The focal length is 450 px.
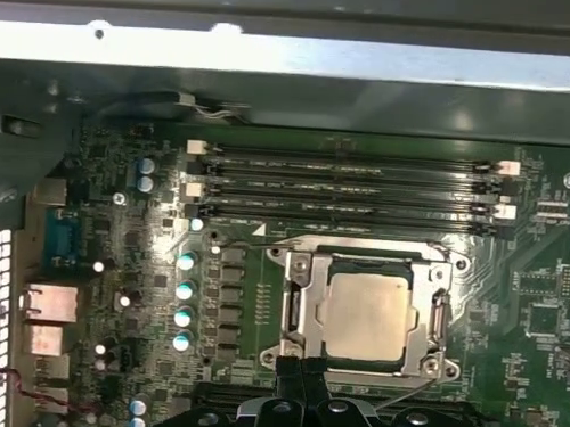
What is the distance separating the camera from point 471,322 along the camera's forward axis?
0.24 metres

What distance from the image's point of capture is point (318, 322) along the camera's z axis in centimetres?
22.7

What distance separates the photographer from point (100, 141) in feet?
0.75

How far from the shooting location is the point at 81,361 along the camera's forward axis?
23.1 centimetres

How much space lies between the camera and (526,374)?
0.24m

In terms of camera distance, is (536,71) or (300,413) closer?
(536,71)

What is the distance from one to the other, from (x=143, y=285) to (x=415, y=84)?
19.0cm

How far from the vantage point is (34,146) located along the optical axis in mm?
160

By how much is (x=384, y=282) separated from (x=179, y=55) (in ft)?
0.57

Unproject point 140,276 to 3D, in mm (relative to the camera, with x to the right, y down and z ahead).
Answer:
(-75, 32, 233)

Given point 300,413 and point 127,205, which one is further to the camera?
point 127,205

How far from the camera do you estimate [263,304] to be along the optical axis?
234 millimetres

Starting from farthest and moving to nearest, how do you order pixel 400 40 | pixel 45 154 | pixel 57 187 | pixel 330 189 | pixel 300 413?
pixel 330 189 > pixel 57 187 > pixel 45 154 > pixel 300 413 > pixel 400 40

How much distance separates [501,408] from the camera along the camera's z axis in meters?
0.24

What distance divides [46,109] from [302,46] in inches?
4.80

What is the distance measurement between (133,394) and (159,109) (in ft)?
0.49

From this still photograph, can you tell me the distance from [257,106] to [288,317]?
10.7 cm

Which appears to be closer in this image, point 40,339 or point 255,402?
point 255,402

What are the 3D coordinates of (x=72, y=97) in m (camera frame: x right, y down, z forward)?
(-0.083, -0.045, 0.171)

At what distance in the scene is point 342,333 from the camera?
0.23m

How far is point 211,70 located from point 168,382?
7.83 inches

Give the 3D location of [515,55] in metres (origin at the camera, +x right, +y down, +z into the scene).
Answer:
(0.041, -0.028, 0.080)

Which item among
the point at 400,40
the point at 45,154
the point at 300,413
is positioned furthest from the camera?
the point at 45,154
